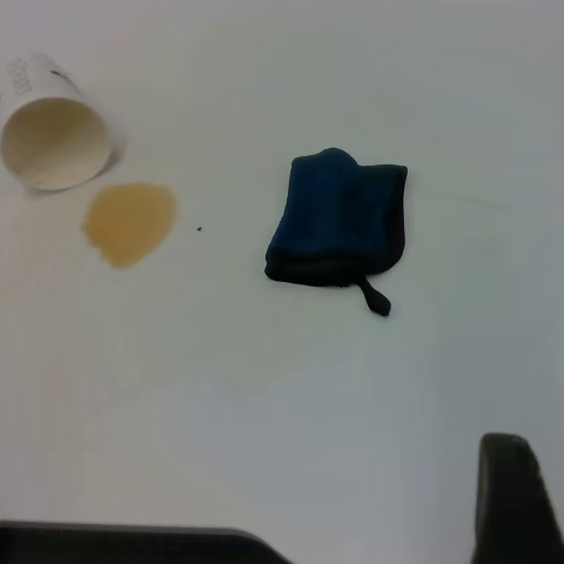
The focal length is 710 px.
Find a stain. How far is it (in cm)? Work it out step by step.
Location: (131, 220)
Edge pixels: (98, 247), (165, 185)
Apparent size = √((165 − 98)² + (247 − 185)²) = 91 px
Real size ≈ 7.9 cm
Distance = focal length × real size ÷ apparent size = 710 × 7.9 ÷ 91 = 61.6 cm
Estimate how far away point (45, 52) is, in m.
0.74
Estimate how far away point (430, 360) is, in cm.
50.9
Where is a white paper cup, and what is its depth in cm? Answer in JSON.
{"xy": [54, 140], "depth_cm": 61.5}
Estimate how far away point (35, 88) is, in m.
0.58
